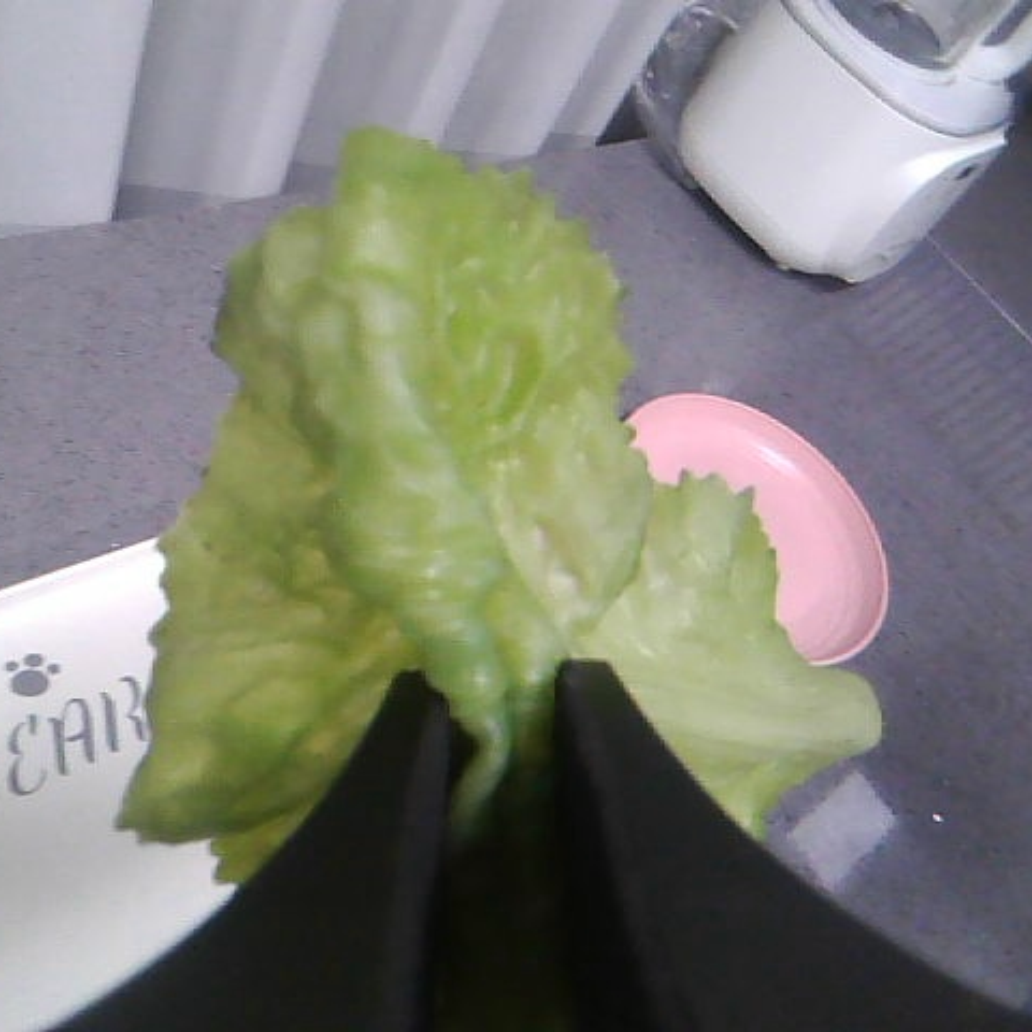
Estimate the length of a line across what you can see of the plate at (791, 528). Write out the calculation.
Real size ≈ 19.2 cm
Edges: (680, 393), (876, 630)
Size in the image = √((876 − 680)² + (630 − 393)²) = 308 px
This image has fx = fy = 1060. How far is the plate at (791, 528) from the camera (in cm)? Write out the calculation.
Distance = focal length × real size / size in the image = 1060 × 19.2 / 308 = 66.1 cm
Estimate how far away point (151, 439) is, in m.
0.55
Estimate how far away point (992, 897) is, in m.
0.59
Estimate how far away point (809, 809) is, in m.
0.58
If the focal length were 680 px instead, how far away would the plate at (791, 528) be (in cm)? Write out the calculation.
Distance = focal length × real size / size in the image = 680 × 19.2 / 308 = 42.4 cm
